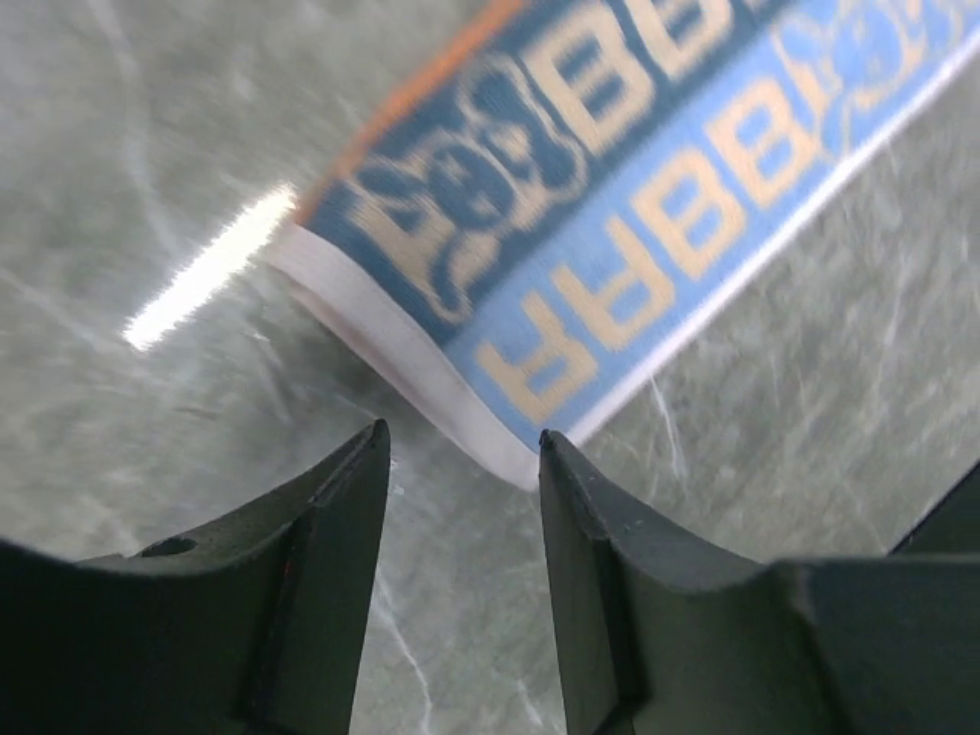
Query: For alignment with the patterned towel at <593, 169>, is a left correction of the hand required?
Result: No.
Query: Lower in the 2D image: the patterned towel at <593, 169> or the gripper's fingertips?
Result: The gripper's fingertips.
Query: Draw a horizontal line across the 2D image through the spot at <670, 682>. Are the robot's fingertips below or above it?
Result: Above.
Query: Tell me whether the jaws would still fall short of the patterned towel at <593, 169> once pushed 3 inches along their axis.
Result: Yes.
